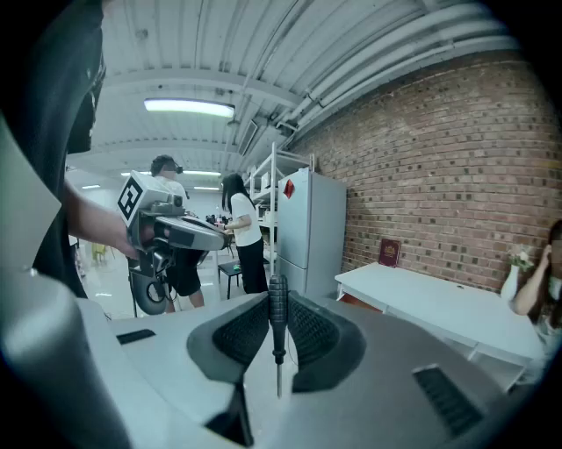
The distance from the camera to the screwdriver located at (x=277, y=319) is 9.9 cm.
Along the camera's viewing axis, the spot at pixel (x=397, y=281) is 65.7 cm out.
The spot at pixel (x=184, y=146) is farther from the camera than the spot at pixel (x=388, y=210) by 144.7 cm.
